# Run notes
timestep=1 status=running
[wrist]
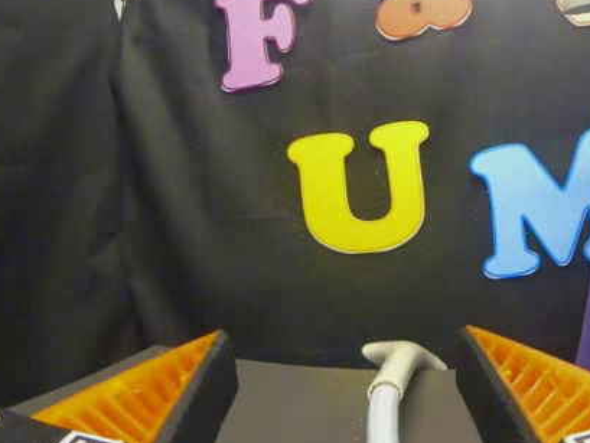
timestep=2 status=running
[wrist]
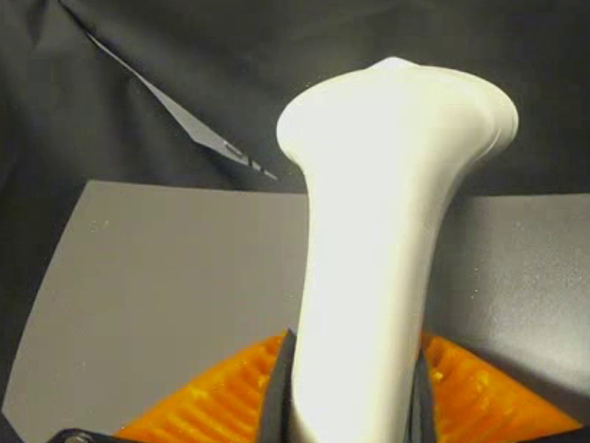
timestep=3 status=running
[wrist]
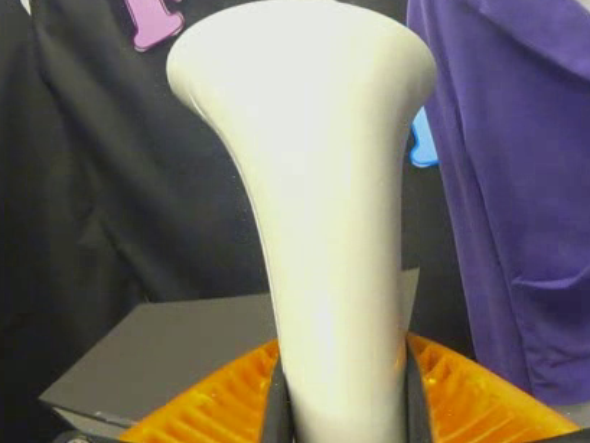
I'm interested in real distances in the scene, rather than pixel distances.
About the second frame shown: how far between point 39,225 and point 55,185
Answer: ~0.094 meters
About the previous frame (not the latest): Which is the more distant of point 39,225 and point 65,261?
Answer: Point 39,225, I'd say.
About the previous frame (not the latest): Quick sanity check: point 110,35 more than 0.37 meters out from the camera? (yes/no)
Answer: Yes.
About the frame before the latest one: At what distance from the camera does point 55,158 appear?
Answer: The camera is 0.798 meters from point 55,158.
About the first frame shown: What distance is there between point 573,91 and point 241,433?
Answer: I'd say 0.853 meters.
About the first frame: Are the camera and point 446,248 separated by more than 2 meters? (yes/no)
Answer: No.
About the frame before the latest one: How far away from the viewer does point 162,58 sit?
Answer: It's 0.783 meters away.
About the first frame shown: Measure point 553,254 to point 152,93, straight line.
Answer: Estimated: 1.004 meters.
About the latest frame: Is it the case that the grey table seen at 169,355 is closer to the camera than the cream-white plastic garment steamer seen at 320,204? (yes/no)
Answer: No.
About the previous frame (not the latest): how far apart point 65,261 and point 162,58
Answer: Looks like 0.530 meters.
